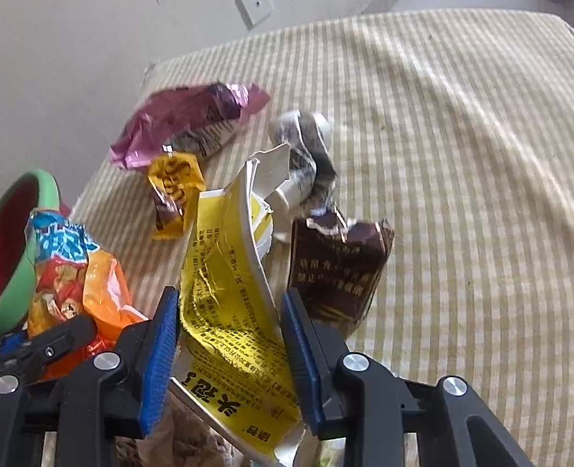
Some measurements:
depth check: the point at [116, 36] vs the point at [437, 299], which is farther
the point at [116, 36]
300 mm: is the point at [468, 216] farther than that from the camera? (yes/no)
no
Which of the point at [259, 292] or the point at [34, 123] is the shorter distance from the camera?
the point at [259, 292]
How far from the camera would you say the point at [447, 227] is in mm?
190 mm
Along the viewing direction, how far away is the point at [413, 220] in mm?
200 mm
